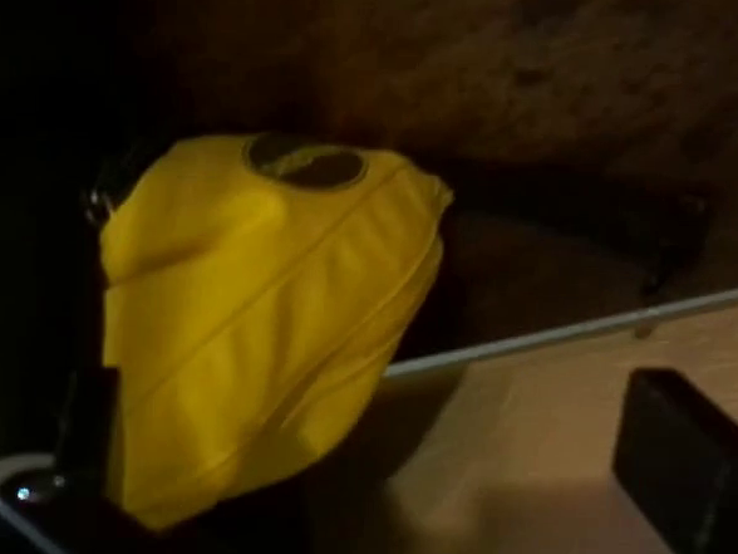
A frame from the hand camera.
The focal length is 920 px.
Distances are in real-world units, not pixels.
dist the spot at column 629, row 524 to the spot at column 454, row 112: 15.5 centimeters
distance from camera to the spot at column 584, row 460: 35.3 centimeters
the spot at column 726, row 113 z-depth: 30.6 centimeters
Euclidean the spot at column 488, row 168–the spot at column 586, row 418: 10.1 centimeters
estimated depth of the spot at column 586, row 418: 35.8 centimeters
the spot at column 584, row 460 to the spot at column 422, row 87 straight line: 14.8 centimeters
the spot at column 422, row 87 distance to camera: 32.1 centimeters
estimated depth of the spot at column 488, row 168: 33.1 centimeters
